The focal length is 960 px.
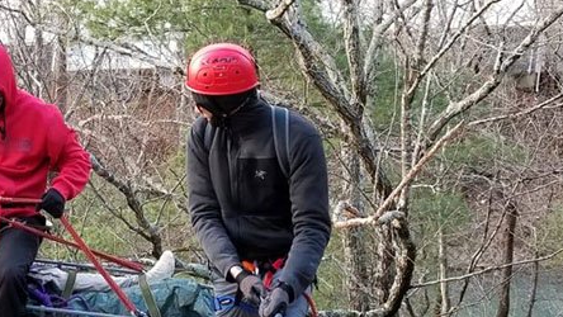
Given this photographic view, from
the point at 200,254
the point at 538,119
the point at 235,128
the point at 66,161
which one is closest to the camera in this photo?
the point at 235,128

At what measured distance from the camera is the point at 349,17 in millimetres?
8248

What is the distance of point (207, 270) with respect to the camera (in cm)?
785

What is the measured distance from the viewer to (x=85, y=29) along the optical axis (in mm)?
11304

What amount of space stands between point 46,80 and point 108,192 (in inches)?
100

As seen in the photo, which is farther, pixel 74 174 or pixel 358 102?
pixel 358 102

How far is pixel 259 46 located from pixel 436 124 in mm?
5851

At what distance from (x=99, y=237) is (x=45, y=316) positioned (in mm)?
7147

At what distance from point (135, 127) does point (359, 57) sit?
23.2 ft

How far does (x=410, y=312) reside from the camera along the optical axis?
14.0 m

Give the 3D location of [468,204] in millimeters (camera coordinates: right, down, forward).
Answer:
(3177, 793, 16825)

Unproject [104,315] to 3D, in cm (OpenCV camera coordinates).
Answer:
(-91, 81, 490)

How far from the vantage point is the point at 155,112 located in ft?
49.5

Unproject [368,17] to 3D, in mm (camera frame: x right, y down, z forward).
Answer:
(1195, -1965, 13581)

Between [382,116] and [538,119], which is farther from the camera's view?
[538,119]

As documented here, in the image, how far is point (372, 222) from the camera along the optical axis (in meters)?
6.59

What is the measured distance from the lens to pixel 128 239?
500 inches

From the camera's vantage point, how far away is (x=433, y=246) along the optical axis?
16.4 meters

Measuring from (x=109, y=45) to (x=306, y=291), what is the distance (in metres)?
7.51

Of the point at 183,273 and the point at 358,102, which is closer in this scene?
the point at 358,102

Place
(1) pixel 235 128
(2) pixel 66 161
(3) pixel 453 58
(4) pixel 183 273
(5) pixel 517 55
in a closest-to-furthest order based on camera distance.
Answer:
(1) pixel 235 128
(2) pixel 66 161
(5) pixel 517 55
(4) pixel 183 273
(3) pixel 453 58

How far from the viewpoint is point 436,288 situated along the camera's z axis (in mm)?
19801

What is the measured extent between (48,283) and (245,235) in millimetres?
1480
